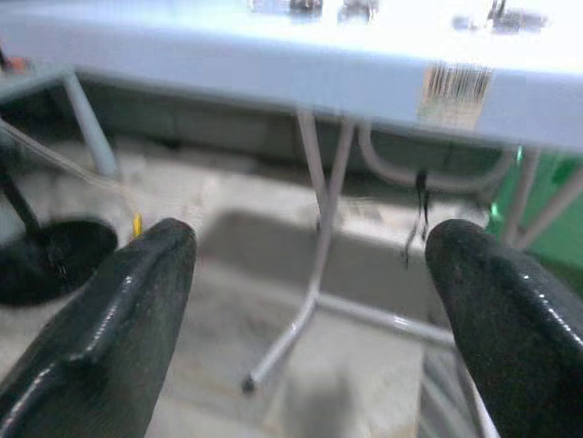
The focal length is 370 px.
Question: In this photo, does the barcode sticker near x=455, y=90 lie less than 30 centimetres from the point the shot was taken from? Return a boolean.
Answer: True

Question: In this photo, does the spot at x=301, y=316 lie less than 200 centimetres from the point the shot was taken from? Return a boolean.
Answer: True

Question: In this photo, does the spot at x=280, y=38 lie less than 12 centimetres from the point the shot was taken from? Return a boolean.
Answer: False

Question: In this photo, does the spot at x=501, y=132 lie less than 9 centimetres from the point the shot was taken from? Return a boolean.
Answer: False

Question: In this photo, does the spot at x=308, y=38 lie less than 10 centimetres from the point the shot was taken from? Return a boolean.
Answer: False

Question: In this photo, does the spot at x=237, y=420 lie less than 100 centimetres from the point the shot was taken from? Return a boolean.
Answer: True

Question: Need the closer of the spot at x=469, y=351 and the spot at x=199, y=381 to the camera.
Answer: The spot at x=469, y=351.

